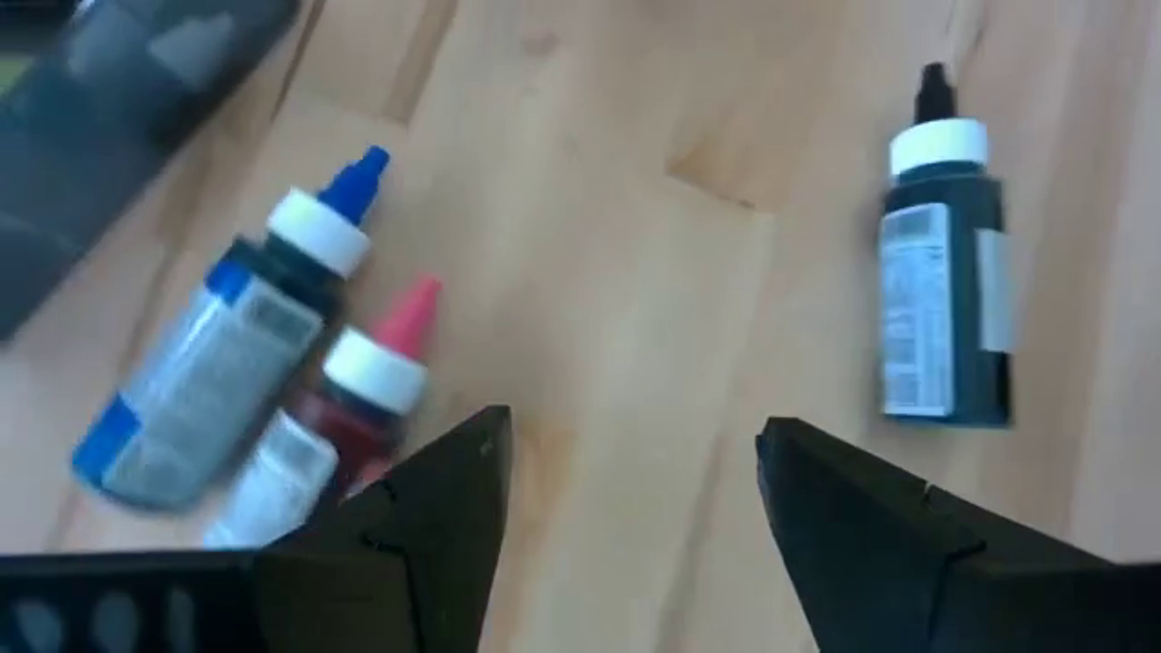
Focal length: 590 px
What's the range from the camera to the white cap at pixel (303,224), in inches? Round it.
7in
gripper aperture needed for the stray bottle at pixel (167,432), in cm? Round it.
3cm
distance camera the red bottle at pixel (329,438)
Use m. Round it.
0.15m
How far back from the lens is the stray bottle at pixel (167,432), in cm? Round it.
15cm
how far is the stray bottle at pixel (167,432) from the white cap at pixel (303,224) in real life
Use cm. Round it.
7cm
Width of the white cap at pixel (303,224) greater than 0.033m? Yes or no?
No
